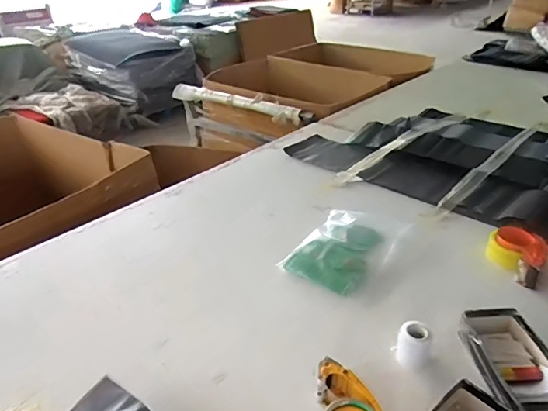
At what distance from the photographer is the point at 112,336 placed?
0.842 metres

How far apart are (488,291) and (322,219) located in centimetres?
43.2

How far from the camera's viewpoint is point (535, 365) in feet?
2.488

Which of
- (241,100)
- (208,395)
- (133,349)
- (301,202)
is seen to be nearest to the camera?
(208,395)

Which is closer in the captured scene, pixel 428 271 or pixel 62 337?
pixel 62 337

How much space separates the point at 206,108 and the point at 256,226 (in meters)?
1.696

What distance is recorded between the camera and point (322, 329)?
874 mm

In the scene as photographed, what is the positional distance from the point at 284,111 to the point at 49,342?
159.6 cm

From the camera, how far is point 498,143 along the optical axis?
1.681 m

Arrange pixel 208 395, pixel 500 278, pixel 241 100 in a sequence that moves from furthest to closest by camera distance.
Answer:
pixel 241 100, pixel 500 278, pixel 208 395

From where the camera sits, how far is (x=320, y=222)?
116.6cm

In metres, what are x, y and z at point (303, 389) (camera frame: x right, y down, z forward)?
(0.049, 0.308, 0.735)

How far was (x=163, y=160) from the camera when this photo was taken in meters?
2.472

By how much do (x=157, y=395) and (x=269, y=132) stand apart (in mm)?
1853

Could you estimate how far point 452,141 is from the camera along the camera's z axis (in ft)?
5.582

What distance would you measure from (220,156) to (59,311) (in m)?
1.713

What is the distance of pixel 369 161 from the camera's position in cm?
160.2

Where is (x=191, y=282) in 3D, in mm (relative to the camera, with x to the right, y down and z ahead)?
(-184, 172, 978)

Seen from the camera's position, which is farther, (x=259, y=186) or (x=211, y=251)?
(x=259, y=186)

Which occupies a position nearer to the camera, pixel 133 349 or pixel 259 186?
pixel 133 349

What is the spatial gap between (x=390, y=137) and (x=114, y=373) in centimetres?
135.1

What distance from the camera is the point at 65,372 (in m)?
0.761

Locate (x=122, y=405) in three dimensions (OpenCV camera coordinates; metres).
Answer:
(-0.233, 0.307, 0.676)
